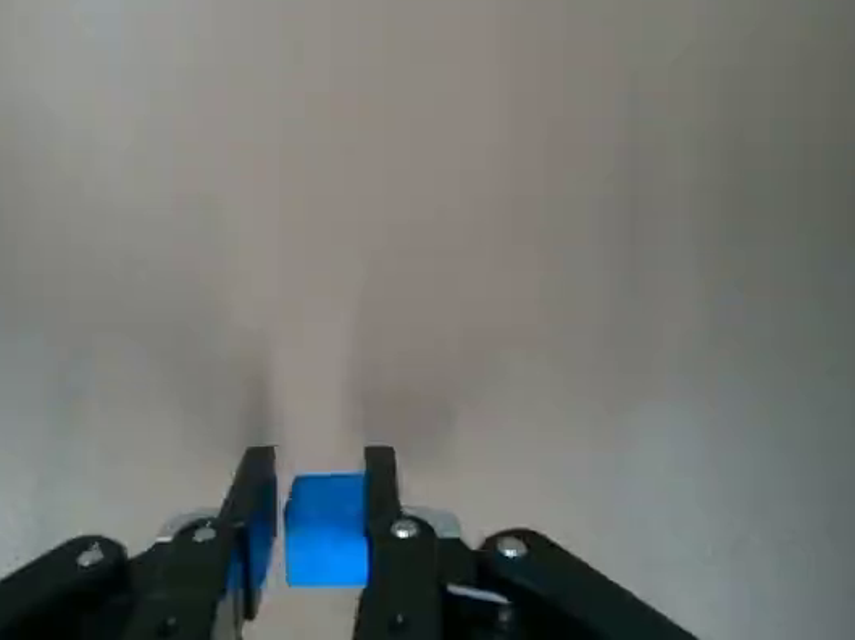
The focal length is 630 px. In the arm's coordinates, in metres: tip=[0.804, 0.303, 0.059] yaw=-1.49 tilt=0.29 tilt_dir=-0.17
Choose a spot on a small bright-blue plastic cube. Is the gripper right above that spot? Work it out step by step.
Small bright-blue plastic cube: pixel (325, 526)
Spot straight below the gripper: (324, 474)
Gap right in the picture ≈ 0.000 m
Gap up in the picture ≈ -0.009 m
Picture right, in the arm's axes = (cos(yaw), sin(yaw)) = (cos(-1.49), sin(-1.49)) = (0.081, -0.997)
Picture up, in the arm's axes = (-sin(yaw), cos(yaw)) = (0.997, 0.081)
Move = gap right · picture right + gap up · picture up = 0.000 · (0.081, -0.997) + (-0.009) · (0.997, 0.081) = (-0.009, -0.001) m
New position = tip + move = (0.804, 0.303) + (-0.009, -0.001) = (0.795, 0.302) m
Length of the move = √((-0.009)² + (-0.001)²) = 0.009 m
Lined up (within 0.02 m)? 0.009 < 0.02, so yes
